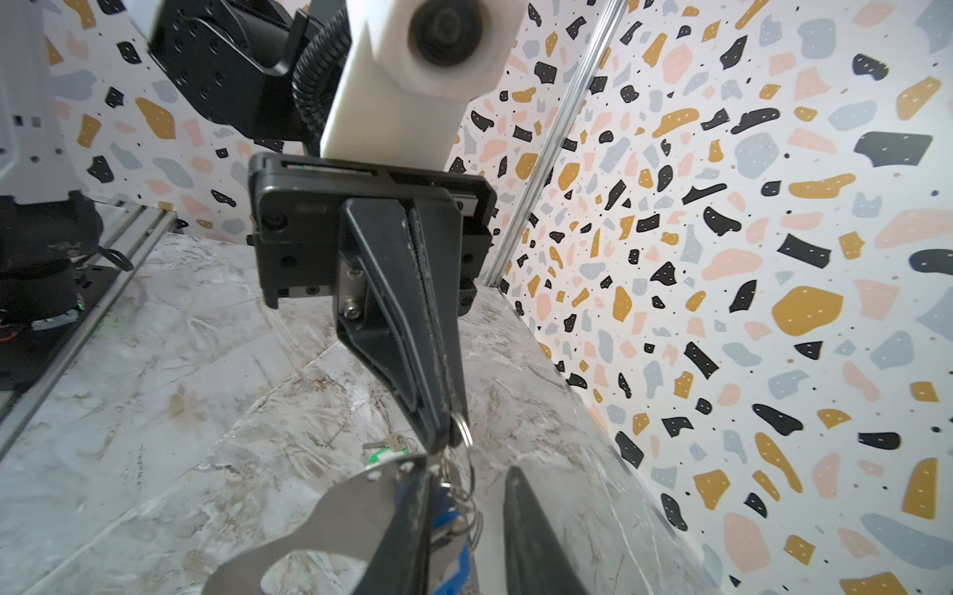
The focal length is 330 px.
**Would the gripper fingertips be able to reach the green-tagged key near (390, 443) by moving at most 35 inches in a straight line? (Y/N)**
Y

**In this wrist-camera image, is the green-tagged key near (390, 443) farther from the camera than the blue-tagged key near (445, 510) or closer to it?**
Farther

